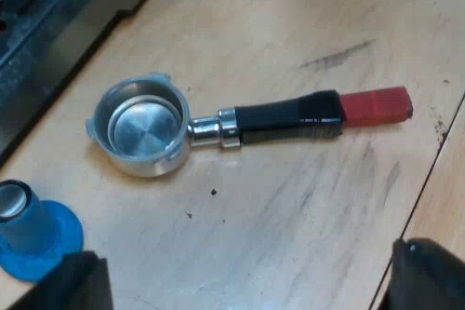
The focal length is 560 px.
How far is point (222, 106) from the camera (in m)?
0.401
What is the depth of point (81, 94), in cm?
40.1
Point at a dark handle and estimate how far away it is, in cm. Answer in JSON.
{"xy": [287, 117], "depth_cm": 37.1}
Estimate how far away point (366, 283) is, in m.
0.345
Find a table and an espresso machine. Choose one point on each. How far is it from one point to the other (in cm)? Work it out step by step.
Table: at (300, 232), depth ~ 35.9 cm
Espresso machine: at (12, 18), depth ~ 35.7 cm
Offset across the image ~ 22.6 cm
Depth offset = 35.9 - 35.7 = 0.2 cm
Total distance = sqrt(offset across the image**2 + depth offset**2) = sqrt(22.6**2 + 0.2**2) = 22.6 cm
